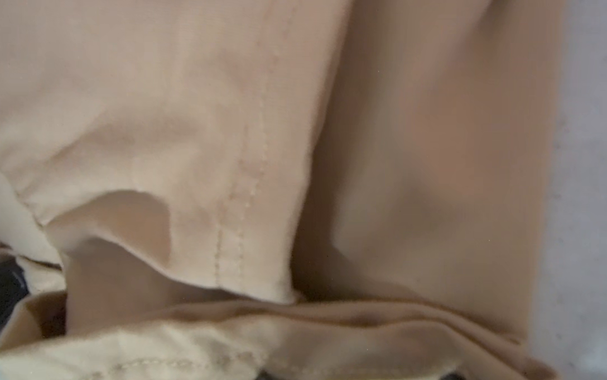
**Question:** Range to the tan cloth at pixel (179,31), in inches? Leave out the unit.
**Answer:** 3.7

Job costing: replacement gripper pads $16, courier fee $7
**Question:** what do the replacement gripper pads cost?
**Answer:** The replacement gripper pads cost $16.

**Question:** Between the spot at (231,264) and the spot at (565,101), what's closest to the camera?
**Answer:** spot at (565,101)

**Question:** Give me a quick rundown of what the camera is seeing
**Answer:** A close-up of folded tan fabric fills most of the view, with stitched seams and overlapping layers. A plain light grey area shows along the right side, and small dark patches are visible at the left and bottom edges. The image is a bit soft, so fine detail is hard to make out.

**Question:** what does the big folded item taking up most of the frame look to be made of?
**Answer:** Woven fabric, maybe cotton

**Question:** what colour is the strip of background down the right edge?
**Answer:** Light grey

